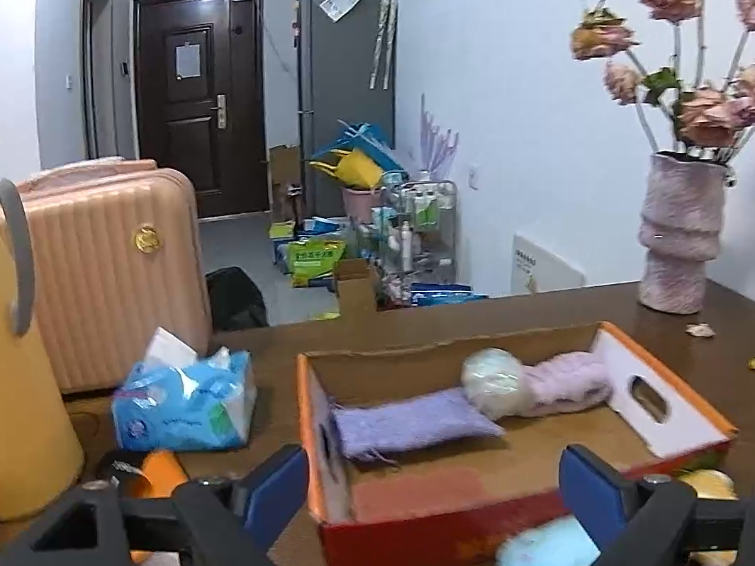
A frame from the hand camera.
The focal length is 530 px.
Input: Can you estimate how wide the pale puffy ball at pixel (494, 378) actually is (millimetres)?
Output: 56mm
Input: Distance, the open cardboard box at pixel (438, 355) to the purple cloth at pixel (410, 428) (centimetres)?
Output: 10.1cm
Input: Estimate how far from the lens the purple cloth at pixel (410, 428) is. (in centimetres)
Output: 44.2cm
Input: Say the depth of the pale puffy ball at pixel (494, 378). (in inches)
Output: 18.7in
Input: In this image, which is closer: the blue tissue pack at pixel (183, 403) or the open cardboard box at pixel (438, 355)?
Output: the blue tissue pack
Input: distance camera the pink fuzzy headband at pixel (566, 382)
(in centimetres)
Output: 50.8cm
